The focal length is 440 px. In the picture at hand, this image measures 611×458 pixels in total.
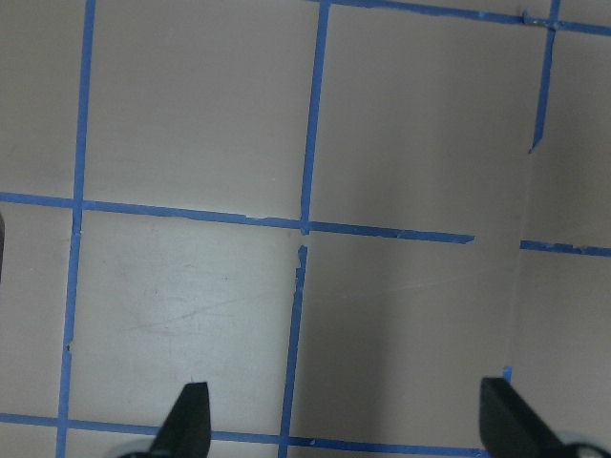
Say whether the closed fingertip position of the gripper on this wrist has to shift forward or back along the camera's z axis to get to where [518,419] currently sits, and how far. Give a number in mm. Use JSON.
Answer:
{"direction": "back", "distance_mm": 42}

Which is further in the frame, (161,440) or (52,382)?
(52,382)

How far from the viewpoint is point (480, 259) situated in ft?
1.58

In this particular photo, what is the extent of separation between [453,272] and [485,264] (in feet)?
0.12

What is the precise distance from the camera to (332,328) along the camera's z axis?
0.48m

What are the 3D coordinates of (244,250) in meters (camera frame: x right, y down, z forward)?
(-0.068, 0.021, 0.474)

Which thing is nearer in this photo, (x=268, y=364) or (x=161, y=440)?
(x=161, y=440)

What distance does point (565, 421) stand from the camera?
1.626ft

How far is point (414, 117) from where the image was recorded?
0.47 meters

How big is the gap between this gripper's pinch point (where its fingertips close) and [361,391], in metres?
0.35

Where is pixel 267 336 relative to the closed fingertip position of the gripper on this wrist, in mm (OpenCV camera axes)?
(-56, 57, 319)

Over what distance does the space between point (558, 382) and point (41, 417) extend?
57.0 cm

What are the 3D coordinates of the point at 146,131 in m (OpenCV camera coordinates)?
(-0.169, -0.104, 0.463)

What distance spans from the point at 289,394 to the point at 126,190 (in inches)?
11.05

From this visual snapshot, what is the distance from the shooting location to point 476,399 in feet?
1.61

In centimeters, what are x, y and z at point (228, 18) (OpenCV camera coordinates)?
(-8.3, -22.1, 45.9)

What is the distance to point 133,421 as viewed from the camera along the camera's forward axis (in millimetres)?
480

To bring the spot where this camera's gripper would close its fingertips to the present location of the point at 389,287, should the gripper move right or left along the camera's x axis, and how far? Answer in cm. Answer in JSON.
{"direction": "right", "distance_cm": 7.6}

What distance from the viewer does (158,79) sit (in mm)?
461

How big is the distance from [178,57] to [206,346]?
307 millimetres

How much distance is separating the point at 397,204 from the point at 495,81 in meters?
0.17

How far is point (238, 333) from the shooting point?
18.84 inches

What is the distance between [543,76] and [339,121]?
225 mm

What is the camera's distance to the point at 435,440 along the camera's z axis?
1.614 feet
